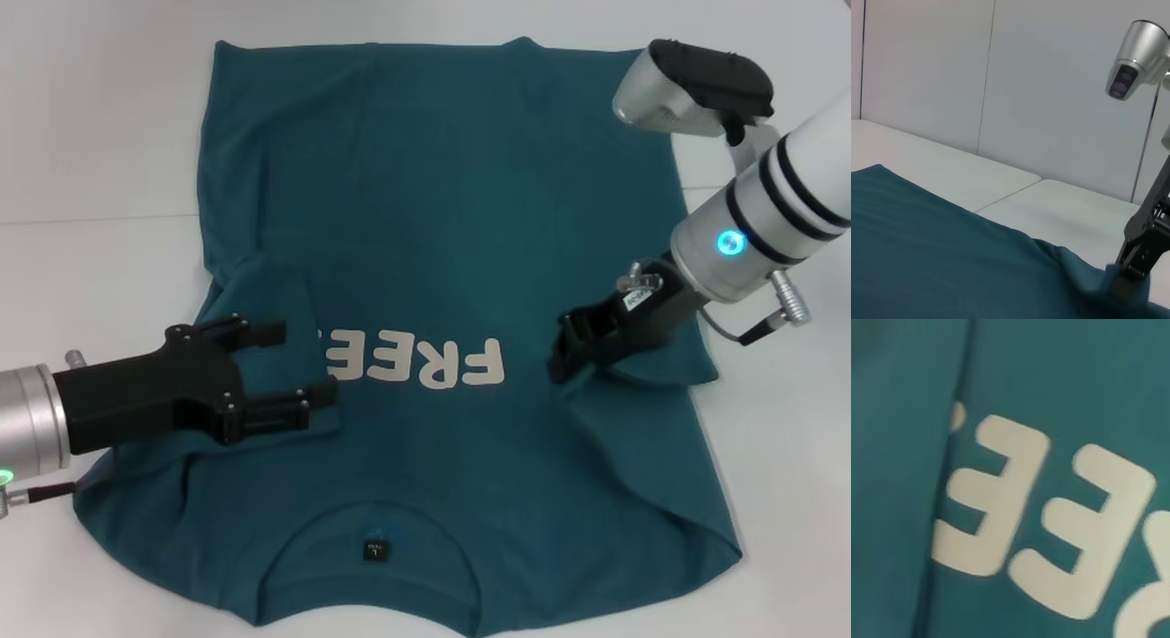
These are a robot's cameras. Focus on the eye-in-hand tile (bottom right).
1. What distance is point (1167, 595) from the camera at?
It's 27.7 cm away.
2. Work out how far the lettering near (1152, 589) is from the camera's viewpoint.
About 28.0 cm.
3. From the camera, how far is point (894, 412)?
About 35.2 cm from the camera.
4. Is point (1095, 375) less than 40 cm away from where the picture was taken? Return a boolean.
true
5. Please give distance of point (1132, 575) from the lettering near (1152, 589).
I'd say 0.8 cm.
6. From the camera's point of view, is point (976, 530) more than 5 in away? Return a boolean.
true
